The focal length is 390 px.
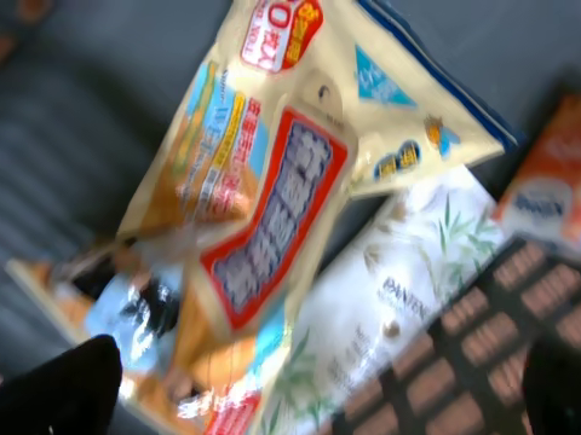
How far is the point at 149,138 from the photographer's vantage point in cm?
20.0

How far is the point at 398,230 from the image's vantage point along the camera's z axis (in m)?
0.190

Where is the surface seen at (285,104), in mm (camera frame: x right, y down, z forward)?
(-2, -46, 162)

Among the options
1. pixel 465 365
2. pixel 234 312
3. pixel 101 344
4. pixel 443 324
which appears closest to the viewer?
pixel 101 344

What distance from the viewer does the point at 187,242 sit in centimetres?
18.3

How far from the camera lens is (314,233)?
14.3 cm

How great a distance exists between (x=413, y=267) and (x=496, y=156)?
3.09 inches

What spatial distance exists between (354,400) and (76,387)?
0.168 metres

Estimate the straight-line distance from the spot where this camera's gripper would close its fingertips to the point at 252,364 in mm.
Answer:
71

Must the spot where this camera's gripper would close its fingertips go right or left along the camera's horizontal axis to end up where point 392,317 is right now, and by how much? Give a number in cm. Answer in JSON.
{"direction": "right", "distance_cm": 4.5}

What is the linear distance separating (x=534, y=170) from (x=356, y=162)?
0.371ft

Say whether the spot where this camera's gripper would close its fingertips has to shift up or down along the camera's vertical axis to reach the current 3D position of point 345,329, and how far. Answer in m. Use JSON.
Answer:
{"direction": "down", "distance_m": 0.022}

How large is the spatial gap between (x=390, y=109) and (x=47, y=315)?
209 mm

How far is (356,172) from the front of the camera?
13.9cm

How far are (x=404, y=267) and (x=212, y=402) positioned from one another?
0.106 m

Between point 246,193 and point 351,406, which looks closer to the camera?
point 246,193

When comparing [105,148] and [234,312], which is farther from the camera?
[105,148]

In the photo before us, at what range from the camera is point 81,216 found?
0.685ft

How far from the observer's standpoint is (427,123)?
146 mm

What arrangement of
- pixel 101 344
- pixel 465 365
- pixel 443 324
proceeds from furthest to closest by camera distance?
pixel 443 324, pixel 465 365, pixel 101 344

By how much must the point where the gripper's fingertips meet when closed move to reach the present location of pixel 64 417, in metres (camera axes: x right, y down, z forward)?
(-0.051, 0.007, -0.013)

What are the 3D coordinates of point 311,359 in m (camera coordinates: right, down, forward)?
(0.011, 0.073, 0.202)

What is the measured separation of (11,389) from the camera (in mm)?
71

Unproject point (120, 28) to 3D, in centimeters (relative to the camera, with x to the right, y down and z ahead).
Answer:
(-7.8, -8.7, 18.4)

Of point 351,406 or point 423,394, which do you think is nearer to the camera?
point 423,394

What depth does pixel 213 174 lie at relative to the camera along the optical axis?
7.35 inches

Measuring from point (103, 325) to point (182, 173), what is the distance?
75 millimetres
